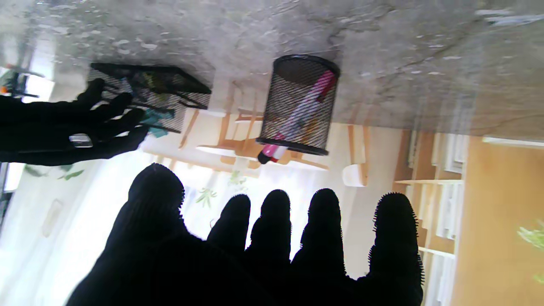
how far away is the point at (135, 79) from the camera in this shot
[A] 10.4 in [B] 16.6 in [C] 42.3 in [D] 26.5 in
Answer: [B]
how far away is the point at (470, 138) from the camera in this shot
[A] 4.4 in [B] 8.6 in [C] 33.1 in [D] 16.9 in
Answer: [D]
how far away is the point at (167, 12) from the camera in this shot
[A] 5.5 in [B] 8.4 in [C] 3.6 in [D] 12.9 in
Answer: [B]
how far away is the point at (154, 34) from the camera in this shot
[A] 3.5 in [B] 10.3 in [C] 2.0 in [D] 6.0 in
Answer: [B]
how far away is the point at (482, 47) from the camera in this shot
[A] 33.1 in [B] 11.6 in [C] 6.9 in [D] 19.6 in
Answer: [C]
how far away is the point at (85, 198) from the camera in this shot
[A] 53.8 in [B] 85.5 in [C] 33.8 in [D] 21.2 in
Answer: [C]
